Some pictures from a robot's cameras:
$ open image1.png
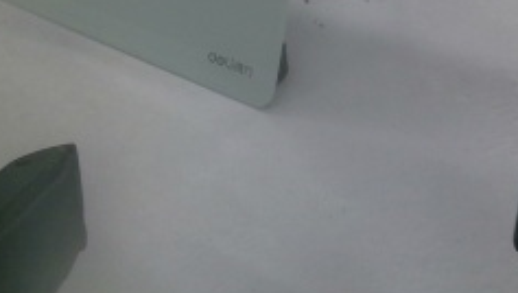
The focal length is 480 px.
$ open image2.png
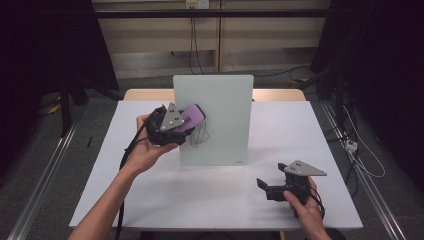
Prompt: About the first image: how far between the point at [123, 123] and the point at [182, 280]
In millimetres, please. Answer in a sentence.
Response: The vector from the point at [123, 123] to the point at [182, 280] has a length of 74 millimeters.

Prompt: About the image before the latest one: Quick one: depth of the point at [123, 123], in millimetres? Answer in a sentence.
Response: The point at [123, 123] appears at a camera distance of 188 millimeters.

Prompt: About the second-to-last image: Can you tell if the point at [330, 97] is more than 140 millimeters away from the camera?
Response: Yes

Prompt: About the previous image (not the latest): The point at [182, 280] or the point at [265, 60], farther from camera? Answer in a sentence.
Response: Out of the point at [182, 280] and the point at [265, 60], the one further from the camera is the point at [265, 60].

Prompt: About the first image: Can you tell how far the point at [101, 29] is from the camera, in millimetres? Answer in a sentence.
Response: As far as I can tell, the point at [101, 29] is 222 millimeters from the camera.

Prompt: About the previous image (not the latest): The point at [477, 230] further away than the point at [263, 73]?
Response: No

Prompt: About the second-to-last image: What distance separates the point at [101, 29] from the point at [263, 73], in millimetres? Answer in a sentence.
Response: The point at [263, 73] lies at a distance from the point at [101, 29] of about 92 millimeters.

